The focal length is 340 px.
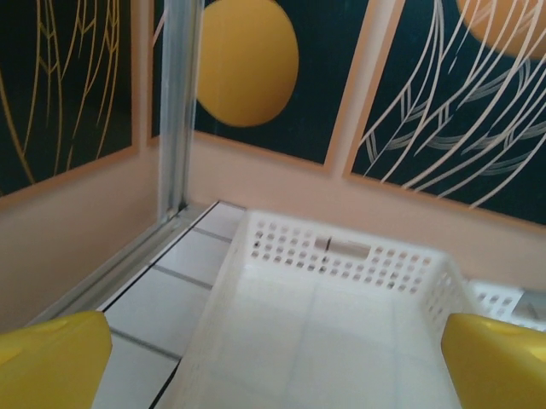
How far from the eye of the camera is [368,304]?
1.370 ft

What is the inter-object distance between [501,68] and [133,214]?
521 millimetres

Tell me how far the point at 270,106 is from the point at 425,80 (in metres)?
0.210

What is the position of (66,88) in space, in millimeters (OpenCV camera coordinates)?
(-203, -117, 331)

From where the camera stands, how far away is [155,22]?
1.411 feet

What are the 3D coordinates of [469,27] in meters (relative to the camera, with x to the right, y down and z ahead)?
(0.233, -0.211, 0.393)

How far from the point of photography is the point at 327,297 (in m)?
0.416

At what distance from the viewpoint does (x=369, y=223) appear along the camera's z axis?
52.8 cm

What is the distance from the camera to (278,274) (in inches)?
17.13

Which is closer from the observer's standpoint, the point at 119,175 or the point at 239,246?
the point at 239,246

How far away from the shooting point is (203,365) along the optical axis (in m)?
0.305

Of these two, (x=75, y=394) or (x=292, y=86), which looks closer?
(x=75, y=394)

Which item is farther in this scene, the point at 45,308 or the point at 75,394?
the point at 45,308

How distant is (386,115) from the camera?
457 millimetres

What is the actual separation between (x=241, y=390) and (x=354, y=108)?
37.1 centimetres

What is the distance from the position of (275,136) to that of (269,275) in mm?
211

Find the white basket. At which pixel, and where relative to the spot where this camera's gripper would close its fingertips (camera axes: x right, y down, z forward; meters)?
(340, 251), offset (0.085, 0.022, 0.328)

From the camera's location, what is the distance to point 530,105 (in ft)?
1.338
